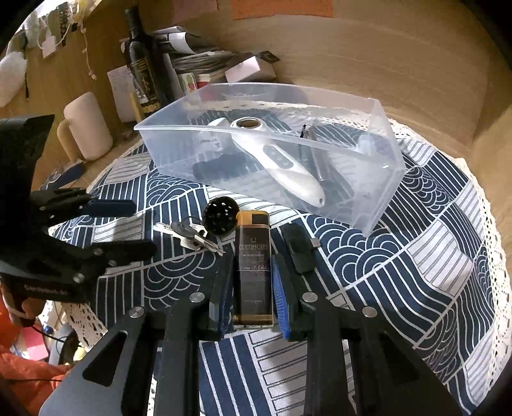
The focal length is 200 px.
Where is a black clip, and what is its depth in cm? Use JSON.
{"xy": [299, 249], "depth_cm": 14.9}
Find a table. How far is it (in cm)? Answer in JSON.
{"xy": [416, 256], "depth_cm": 12.7}
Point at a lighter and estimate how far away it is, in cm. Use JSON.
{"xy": [254, 272], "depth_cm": 11.3}
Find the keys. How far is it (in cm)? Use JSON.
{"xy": [192, 235], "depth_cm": 15.7}
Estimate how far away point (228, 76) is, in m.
0.306
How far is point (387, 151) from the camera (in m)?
0.124
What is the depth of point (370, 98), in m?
0.186
